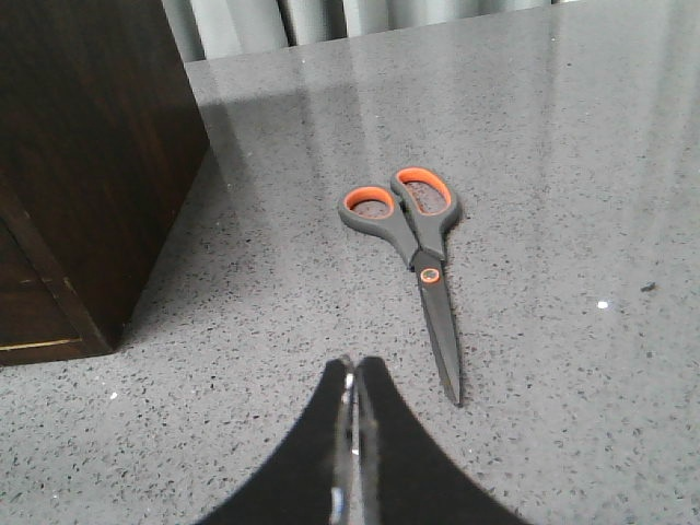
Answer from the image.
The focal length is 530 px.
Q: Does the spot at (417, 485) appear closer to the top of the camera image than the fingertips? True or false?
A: False
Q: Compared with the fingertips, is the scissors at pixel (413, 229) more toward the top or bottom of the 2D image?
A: Top
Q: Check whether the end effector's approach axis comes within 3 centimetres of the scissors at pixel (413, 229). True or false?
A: False
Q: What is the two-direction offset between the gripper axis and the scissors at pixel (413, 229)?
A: 4.2 centimetres right, then 3.9 centimetres down
